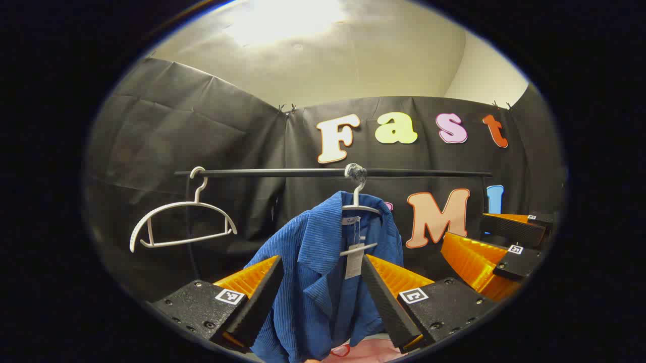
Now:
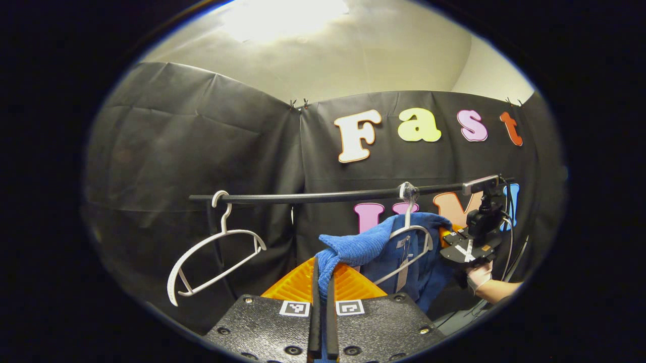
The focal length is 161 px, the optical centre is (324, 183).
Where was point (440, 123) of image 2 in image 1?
[418, 126]
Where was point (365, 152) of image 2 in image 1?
[342, 153]
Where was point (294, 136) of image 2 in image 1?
[279, 138]
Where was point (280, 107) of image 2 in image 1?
[268, 110]
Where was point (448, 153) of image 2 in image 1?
[425, 154]
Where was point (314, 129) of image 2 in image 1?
[298, 132]
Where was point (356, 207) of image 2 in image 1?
hidden
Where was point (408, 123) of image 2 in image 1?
[385, 126]
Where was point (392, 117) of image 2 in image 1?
[371, 121]
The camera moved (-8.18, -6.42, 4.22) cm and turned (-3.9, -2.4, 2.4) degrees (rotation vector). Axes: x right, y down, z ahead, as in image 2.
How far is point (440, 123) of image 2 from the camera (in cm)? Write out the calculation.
In image 1: (418, 126)
Lens distortion: too large to triangulate
Estimated depth ≈ 62.2 cm
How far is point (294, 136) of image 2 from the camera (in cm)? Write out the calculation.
In image 1: (279, 138)
Lens distortion: too large to triangulate
Estimated depth ≈ 92.3 cm
